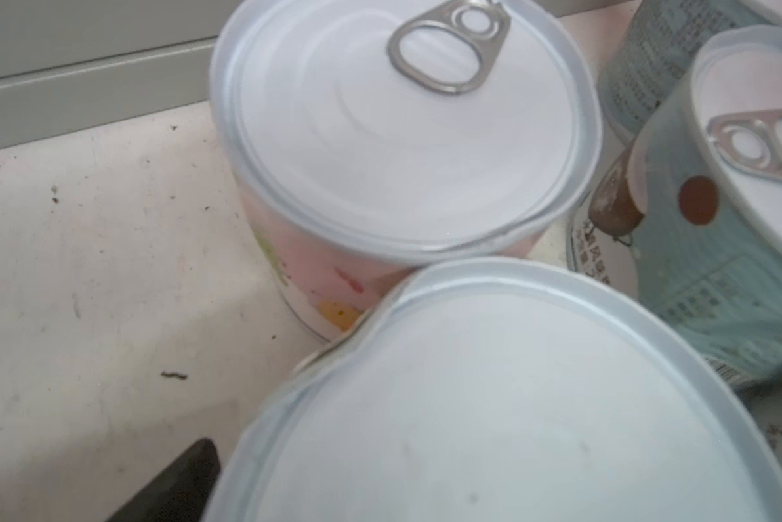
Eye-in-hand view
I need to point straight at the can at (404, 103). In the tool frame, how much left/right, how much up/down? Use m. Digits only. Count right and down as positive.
(-0.004, -0.068)
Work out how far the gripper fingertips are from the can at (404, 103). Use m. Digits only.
0.072
